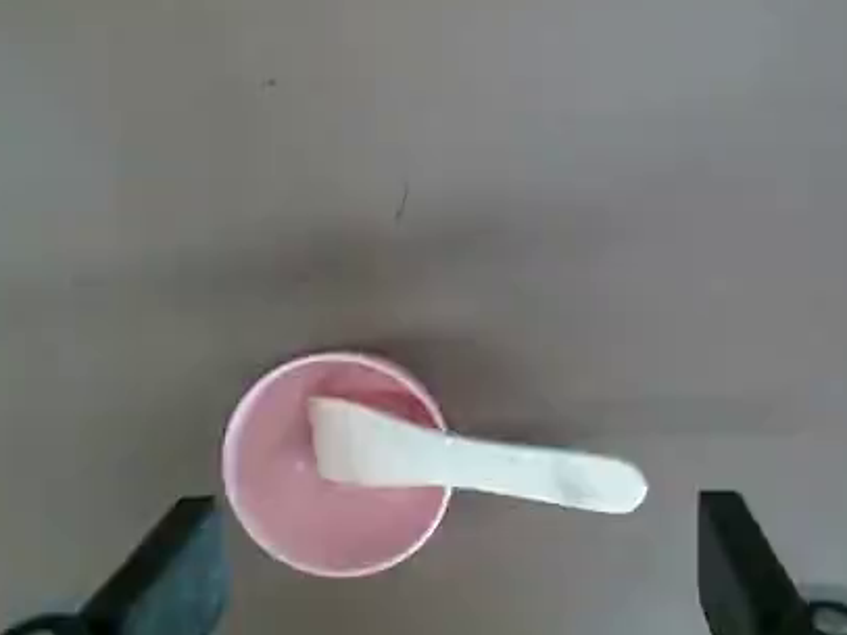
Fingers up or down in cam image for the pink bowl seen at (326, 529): down
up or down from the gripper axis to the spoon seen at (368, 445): down
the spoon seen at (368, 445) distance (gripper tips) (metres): 0.306
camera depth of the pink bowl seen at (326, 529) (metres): 0.441
